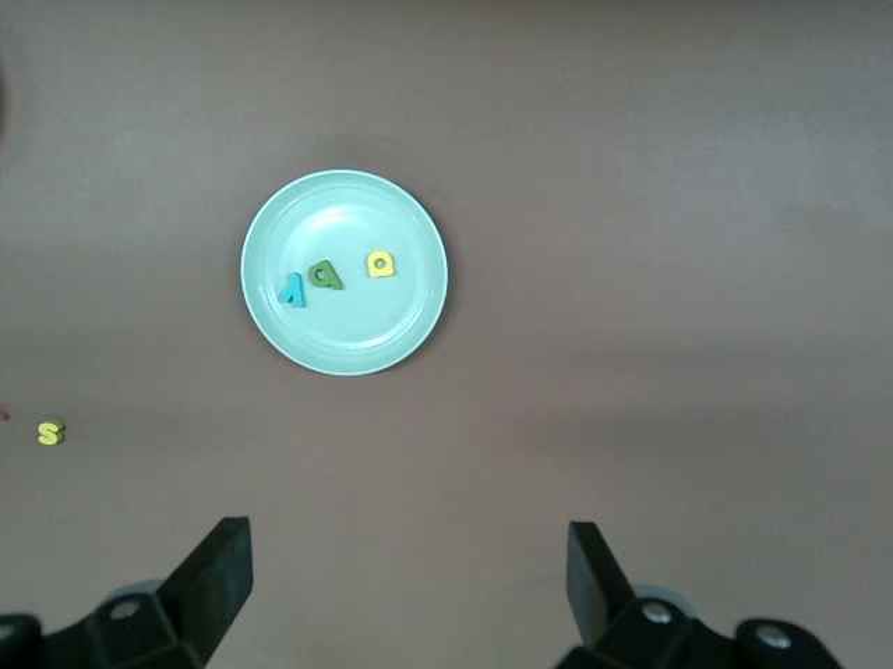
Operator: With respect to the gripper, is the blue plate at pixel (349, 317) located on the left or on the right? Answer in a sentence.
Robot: With respect to the fingers, the blue plate at pixel (349, 317) is located on the left.
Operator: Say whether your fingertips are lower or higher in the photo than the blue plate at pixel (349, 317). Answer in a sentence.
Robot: In the photo, the fingertips appear lower than the blue plate at pixel (349, 317).
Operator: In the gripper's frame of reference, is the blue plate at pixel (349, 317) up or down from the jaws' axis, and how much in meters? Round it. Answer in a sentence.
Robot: In the eye-in-hand camera, the up/down gap between the gripper's aim and the blue plate at pixel (349, 317) is 0.03 meters up.
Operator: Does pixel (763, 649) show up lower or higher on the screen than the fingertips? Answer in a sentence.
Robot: In the picture, pixel (763, 649) appears lower than the fingertips.
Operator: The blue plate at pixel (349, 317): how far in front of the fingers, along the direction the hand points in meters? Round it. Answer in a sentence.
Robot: Measured along the approach axis, the fingertips are short of the blue plate at pixel (349, 317) by 0.39 meters.
